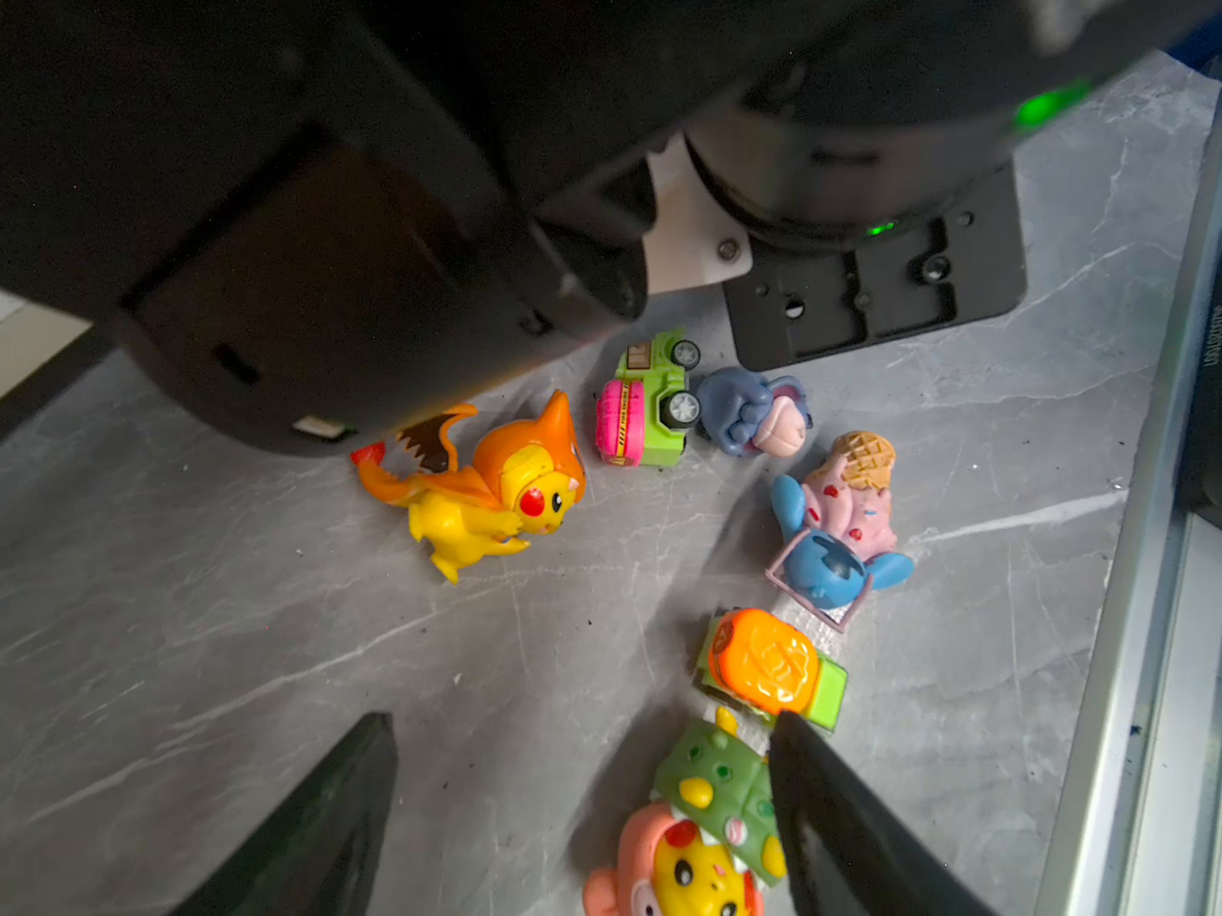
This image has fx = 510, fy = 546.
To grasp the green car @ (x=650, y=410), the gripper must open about 3.6 centimetres.
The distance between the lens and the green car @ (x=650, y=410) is 19.2 centimetres.
